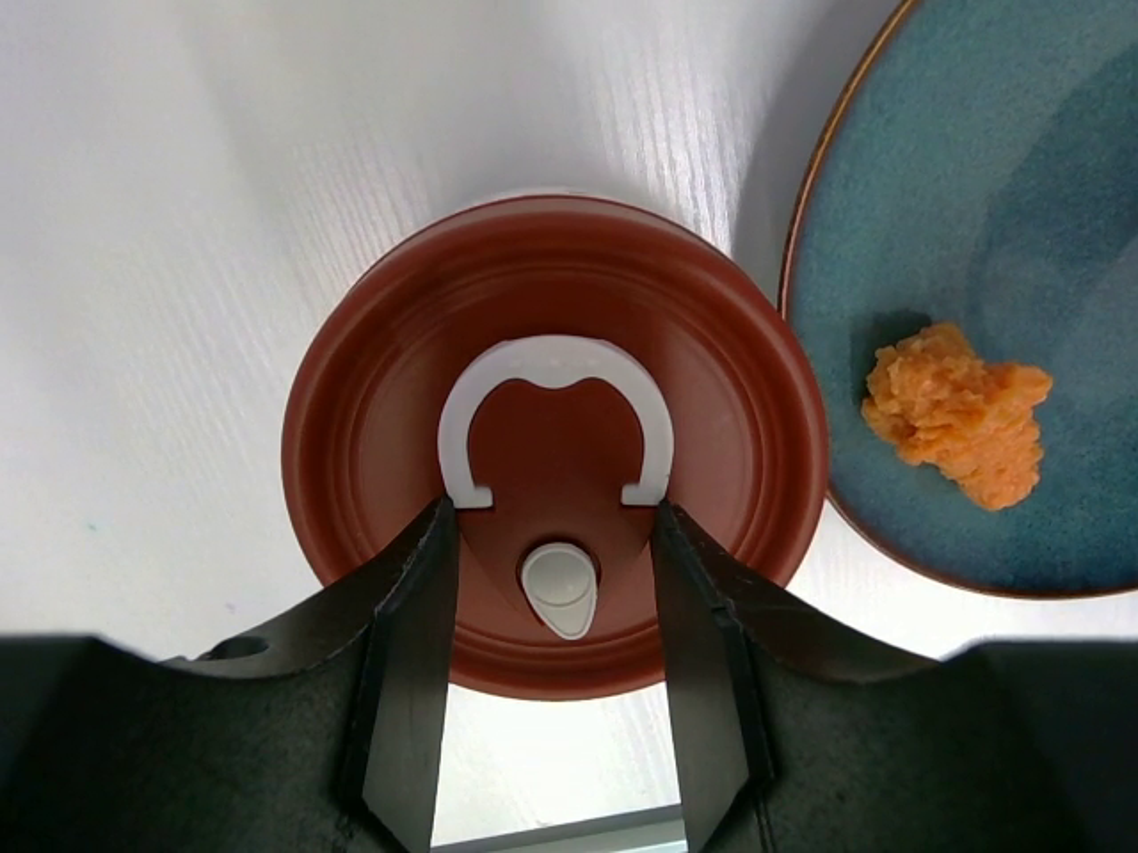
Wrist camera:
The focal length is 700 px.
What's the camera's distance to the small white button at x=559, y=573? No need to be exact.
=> approx. 15 cm
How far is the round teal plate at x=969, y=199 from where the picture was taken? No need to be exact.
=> approx. 19 cm
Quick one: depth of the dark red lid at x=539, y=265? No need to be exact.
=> approx. 13 cm
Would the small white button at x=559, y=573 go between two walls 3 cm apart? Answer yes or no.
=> yes
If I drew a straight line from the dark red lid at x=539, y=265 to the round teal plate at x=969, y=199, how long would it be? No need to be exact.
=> approx. 13 cm
